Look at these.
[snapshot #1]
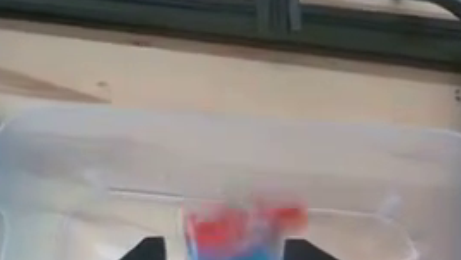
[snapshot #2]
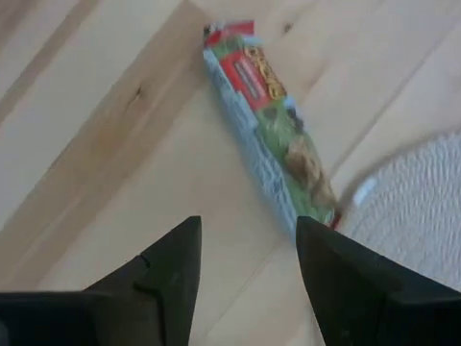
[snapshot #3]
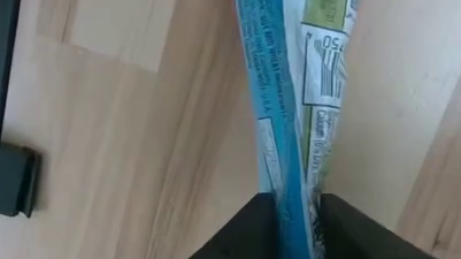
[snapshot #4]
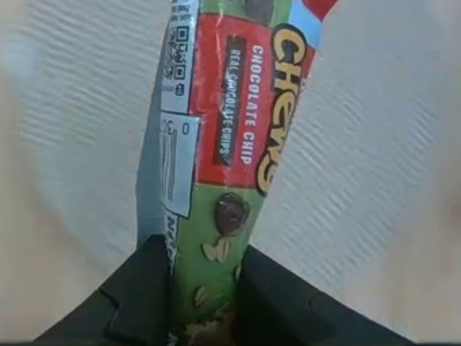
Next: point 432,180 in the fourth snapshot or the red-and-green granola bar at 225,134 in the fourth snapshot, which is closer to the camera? The closer one is the red-and-green granola bar at 225,134 in the fourth snapshot.
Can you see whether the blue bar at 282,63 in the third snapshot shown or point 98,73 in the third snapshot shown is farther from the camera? I think point 98,73 in the third snapshot shown.
